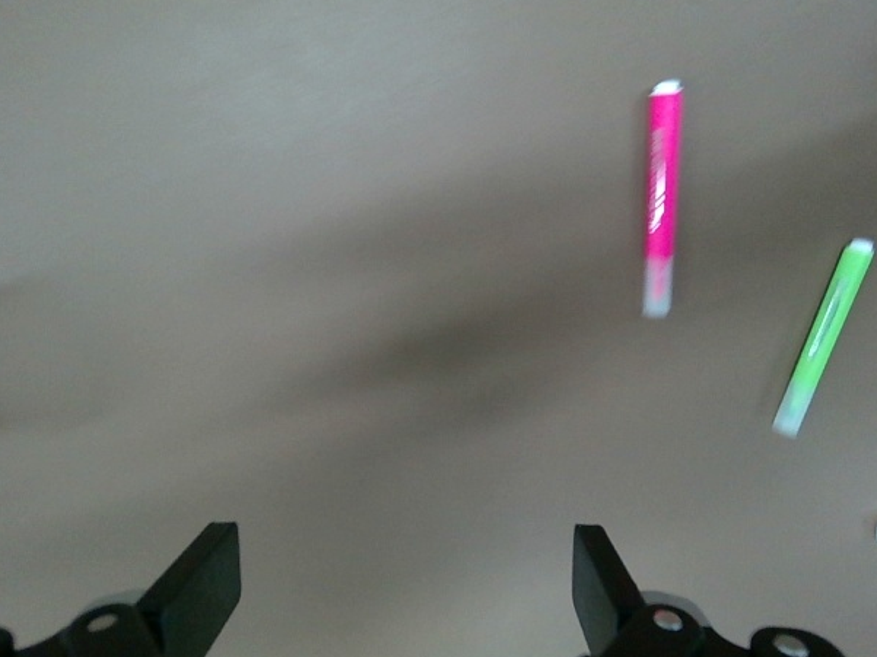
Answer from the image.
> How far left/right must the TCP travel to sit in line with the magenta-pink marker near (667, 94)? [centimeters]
13.1 cm right
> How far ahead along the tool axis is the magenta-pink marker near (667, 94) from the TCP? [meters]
0.156 m
